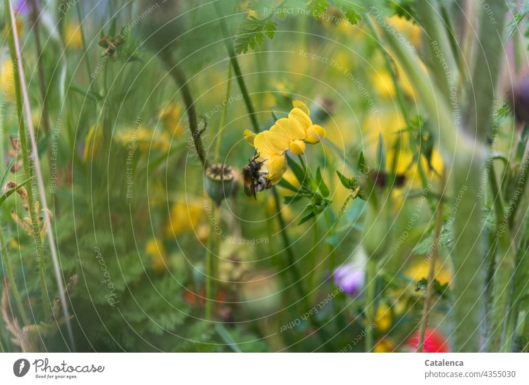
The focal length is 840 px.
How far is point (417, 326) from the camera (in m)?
0.286
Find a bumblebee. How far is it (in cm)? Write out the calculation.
Pixel: (254, 177)
Edges: (254, 156), (256, 199)
Size in pixels = sqrt((256 - 254)**2 + (199 - 156)**2) = 43 px
Actual size ~ 1.4 cm
Depth = focal length * actual size / size in pixels = 840 * 1.4 / 43 = 27.3 cm
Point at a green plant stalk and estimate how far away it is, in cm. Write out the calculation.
Pixel: (275, 194)
Edges: (217, 1), (323, 345)
Size in pixels = sqrt((323 - 217)**2 + (345 - 1)**2) = 360 px
Actual size ~ 12.3 cm
Depth = focal length * actual size / size in pixels = 840 * 12.3 / 360 = 28.7 cm
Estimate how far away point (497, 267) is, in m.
0.279
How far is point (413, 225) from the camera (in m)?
0.290
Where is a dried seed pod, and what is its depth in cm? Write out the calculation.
Pixel: (219, 181)
Edges: (217, 205), (221, 163)
Size in pixels = sqrt((221 - 217)**2 + (205 - 163)**2) = 42 px
Actual size ~ 1.4 cm
Depth = focal length * actual size / size in pixels = 840 * 1.4 / 42 = 28.0 cm
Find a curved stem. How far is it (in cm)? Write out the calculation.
Pixel: (431, 271)
Edges: (420, 351), (444, 173)
Size in pixels = sqrt((444 - 420)**2 + (351 - 173)**2) = 180 px
Actual size ~ 6.0 cm
Depth = focal length * actual size / size in pixels = 840 * 6.0 / 180 = 28.0 cm
